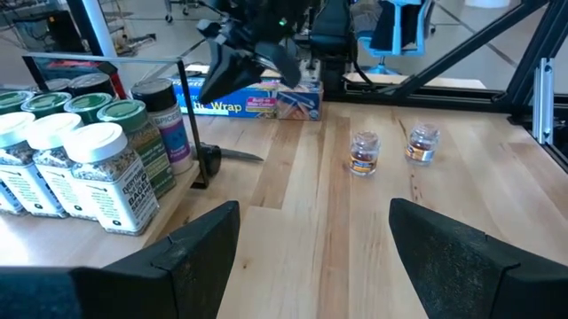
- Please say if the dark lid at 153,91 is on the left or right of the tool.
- Easy: left.
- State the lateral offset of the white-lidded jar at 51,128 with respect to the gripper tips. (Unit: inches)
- Just about 8.6 in left.
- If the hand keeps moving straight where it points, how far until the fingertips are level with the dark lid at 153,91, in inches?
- Close to 8.1 in.
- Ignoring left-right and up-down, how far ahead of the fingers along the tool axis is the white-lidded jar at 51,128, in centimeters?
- Estimated 14.9 cm.
